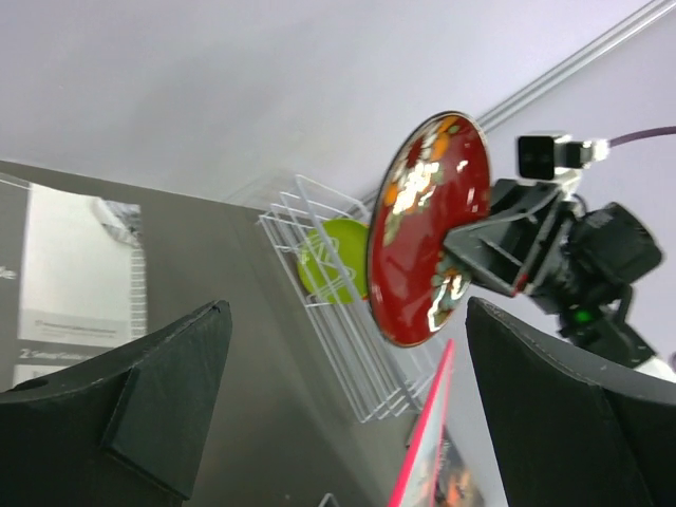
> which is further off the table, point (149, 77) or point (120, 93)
Point (149, 77).
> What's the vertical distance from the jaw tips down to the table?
About 25.7 cm.
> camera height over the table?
About 31.3 cm.
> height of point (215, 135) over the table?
About 10.6 cm.
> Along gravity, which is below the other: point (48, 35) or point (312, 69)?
Point (48, 35).
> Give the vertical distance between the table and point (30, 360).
About 0.0 cm.
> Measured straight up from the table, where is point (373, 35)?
About 32.2 cm.
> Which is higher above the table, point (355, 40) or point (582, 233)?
Point (582, 233).
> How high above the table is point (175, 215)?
About 0.0 cm.
